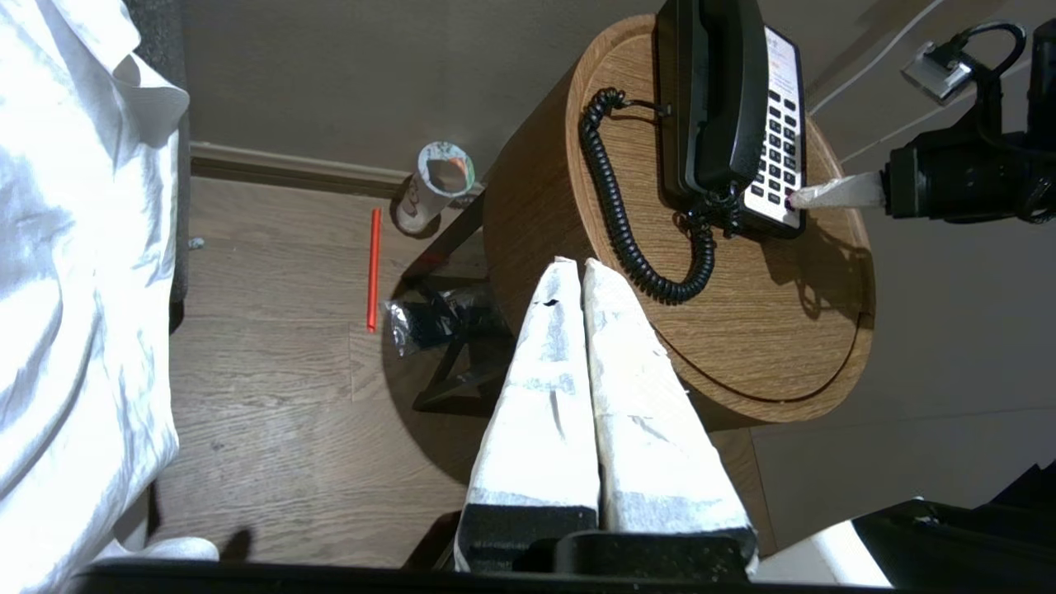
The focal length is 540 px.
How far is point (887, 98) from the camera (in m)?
0.88
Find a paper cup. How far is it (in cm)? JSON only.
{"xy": [438, 181], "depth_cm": 86.0}
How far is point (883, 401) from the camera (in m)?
1.01
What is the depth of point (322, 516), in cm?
78.1
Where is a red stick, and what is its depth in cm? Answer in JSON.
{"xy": [374, 268], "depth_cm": 93.0}
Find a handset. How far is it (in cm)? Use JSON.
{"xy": [725, 91], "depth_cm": 43.2}
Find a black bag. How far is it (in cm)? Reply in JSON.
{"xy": [429, 318], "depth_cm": 94.0}
